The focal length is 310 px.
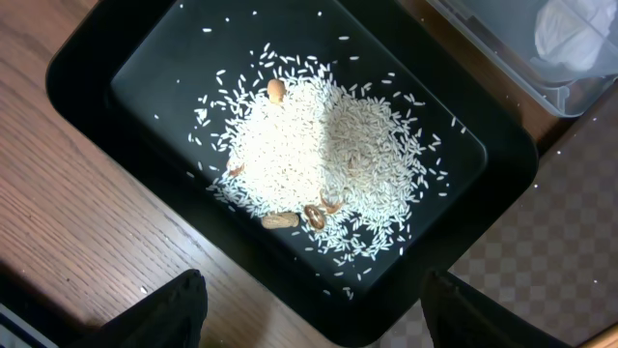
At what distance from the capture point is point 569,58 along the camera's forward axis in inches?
8.04

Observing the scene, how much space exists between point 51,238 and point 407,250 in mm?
276

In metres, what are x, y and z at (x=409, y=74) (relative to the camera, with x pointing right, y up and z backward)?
(0.071, 0.072, -0.227)

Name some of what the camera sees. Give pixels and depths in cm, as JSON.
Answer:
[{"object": "rice", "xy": [319, 154], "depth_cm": 23.0}, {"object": "black tray", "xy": [87, 87], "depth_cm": 21.1}]

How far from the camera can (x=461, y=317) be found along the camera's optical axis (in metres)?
0.073

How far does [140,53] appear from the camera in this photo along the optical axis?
0.222 m

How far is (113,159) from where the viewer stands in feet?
0.616

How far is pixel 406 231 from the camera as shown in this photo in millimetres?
242

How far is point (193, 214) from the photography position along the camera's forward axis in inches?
8.22

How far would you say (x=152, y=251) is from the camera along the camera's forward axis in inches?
9.58

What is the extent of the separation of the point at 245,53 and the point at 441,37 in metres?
0.142

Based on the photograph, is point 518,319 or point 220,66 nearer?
point 518,319

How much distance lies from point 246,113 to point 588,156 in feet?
0.854

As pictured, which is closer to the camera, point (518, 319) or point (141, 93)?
point (518, 319)

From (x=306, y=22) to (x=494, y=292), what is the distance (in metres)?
0.253

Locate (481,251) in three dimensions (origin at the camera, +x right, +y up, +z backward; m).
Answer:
(0.133, -0.061, -0.245)

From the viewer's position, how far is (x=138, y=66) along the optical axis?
8.77 inches

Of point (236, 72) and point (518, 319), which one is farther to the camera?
point (236, 72)
